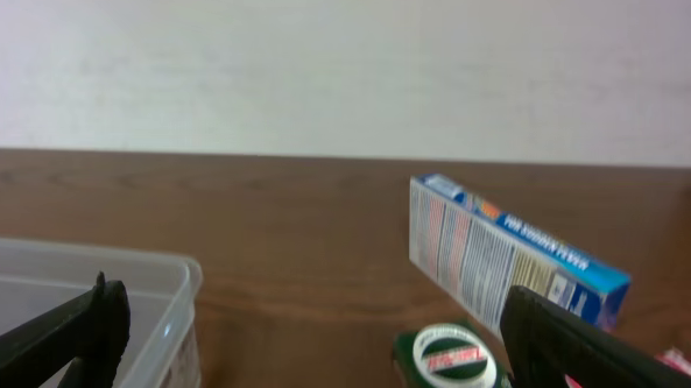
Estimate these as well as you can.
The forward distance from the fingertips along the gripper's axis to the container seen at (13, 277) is 14.4 centimeters.
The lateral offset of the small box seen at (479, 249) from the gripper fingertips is 12.9 centimeters to the right.
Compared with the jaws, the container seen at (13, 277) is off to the left.
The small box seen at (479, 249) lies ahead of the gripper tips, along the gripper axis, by 17.5 centimeters.
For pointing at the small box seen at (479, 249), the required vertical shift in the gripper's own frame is down.
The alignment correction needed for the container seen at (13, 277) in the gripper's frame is 22.0 centimeters to the left and 10.9 centimeters down.
